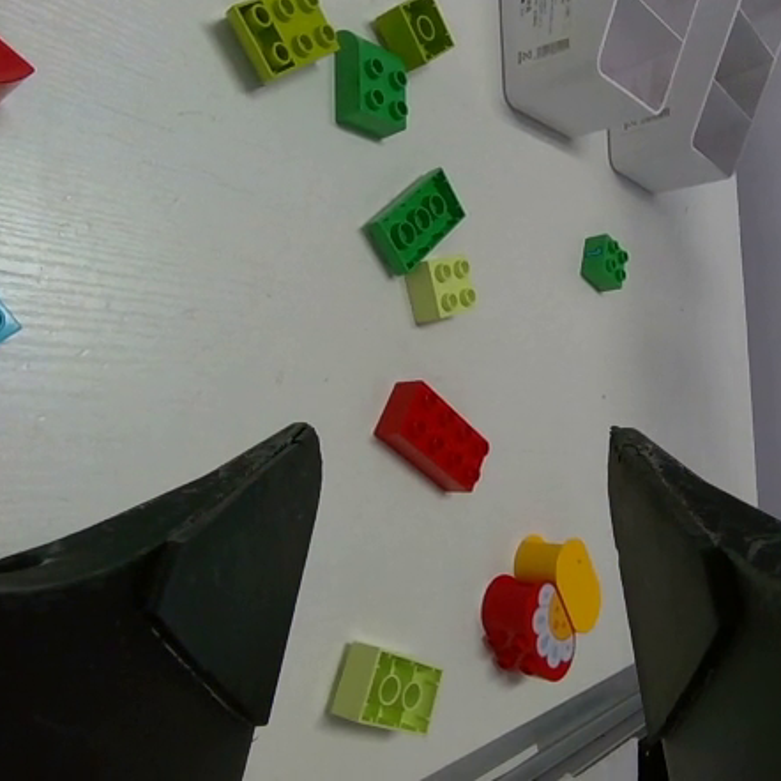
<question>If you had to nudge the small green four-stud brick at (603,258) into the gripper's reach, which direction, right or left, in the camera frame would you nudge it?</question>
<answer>left</answer>
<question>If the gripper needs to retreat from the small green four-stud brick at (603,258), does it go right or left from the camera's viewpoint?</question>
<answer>left</answer>
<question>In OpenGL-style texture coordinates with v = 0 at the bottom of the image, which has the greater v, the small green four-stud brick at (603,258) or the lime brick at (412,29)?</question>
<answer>the lime brick</answer>
